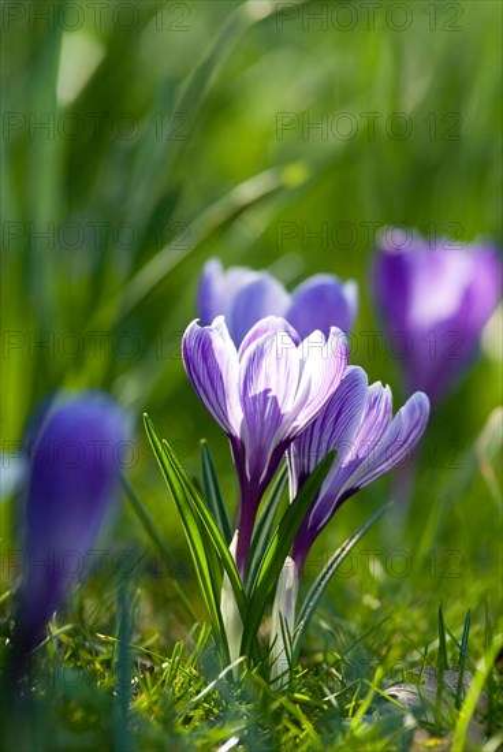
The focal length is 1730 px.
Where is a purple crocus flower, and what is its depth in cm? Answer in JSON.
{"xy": [66, 503], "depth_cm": 48.0}
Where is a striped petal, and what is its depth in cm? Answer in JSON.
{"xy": [215, 371], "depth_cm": 52.4}
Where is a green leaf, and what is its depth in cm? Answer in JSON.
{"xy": [200, 536], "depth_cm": 54.1}
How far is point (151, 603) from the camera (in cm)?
67.3
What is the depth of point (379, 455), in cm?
53.7
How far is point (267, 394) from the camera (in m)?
0.525
